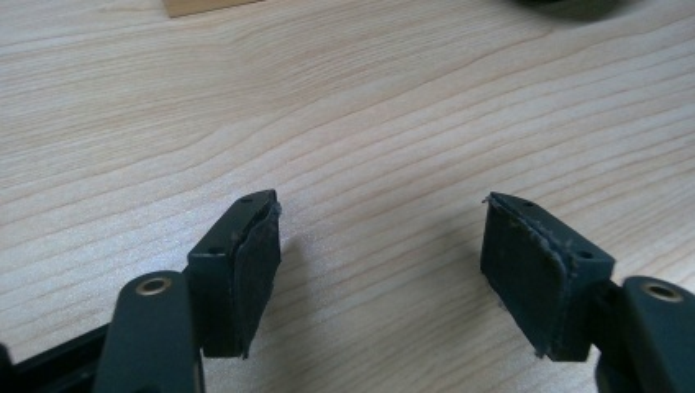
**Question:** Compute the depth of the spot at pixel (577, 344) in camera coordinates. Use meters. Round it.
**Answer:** 0.07m

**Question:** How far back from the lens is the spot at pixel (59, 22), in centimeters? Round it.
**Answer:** 16cm

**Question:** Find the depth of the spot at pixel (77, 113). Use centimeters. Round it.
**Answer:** 14cm

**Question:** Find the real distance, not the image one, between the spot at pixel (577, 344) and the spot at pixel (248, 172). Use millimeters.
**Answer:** 105mm

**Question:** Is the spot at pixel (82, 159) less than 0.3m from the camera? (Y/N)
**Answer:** Y

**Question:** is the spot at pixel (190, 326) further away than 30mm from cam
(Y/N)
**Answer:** Y

